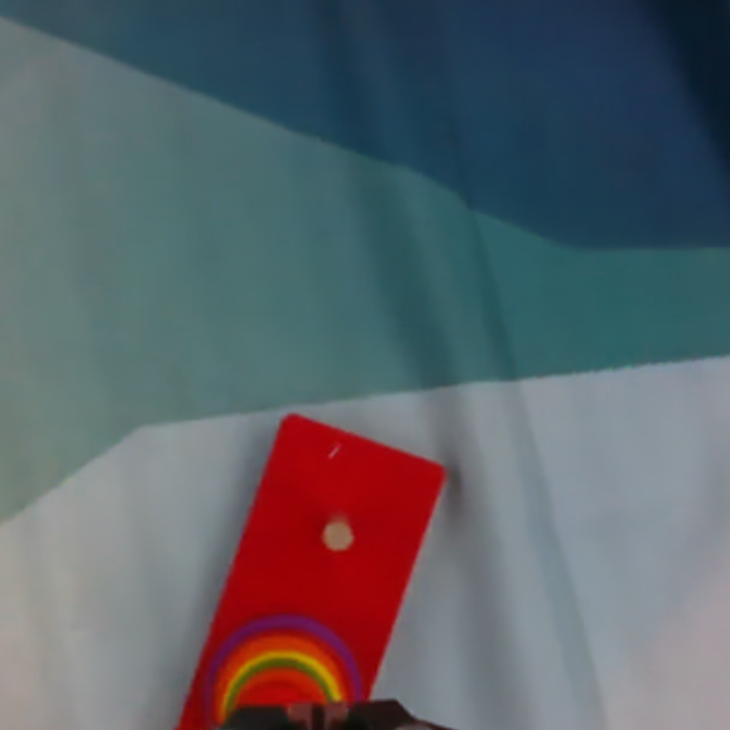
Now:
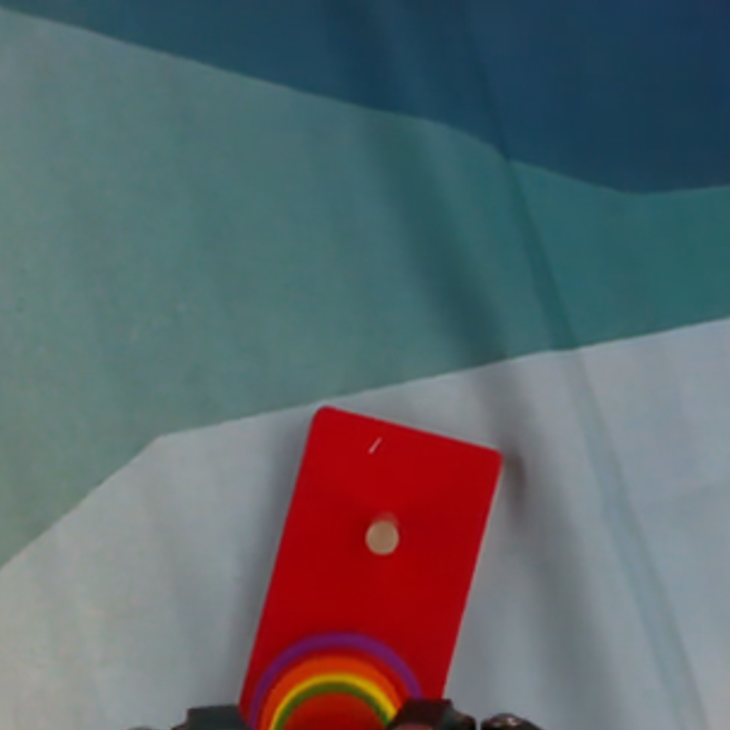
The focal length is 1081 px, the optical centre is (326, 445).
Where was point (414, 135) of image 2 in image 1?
[390, 180]
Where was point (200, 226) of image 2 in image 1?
[193, 243]
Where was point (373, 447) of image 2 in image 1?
[332, 453]
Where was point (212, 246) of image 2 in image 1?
[202, 261]
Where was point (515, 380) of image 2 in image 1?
[460, 404]
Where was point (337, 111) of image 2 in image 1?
[324, 152]
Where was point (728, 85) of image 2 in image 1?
[667, 162]
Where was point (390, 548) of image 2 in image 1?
[343, 545]
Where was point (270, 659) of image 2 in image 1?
[227, 634]
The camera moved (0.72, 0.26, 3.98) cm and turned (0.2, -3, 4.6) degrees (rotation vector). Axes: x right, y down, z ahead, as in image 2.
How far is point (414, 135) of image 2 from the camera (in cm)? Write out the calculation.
Match in image 1: (390, 180)
Lens distortion: small
With the camera's turn undone = (390, 180) rotated by (-0.2, 3, -4.6) degrees = (425, 176)
Shift in y = 176 - 135 = 41 px
Pixels from centre = 176 - 445 = -269 px
Depth = (focal length * move down - pixels from centre * move ahead) / shift = (1081 * 0.26 - (-269) * 3.98) / 41 = (281.06 - (-1070.62)) / 41 = 1351.68 / 41 = 33.0 cm
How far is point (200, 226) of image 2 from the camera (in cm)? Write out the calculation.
Match in image 1: (193, 243)
Lens distortion: small
With the camera's turn undone = (193, 243) rotated by (-0.2, 3, -4.6) degrees = (235, 257)
Shift in x = 235 - 200 = 35 px
Pixels from centre = 235 - 326 = -91 px
Depth = (focal length * move right - pixels from centre * move ahead) / shift = (1081 * 0.72 - (-91) * 3.98) / 35 = (778.32 - (-362.18)) / 35 = 1140.5 / 35 = 32.6 cm
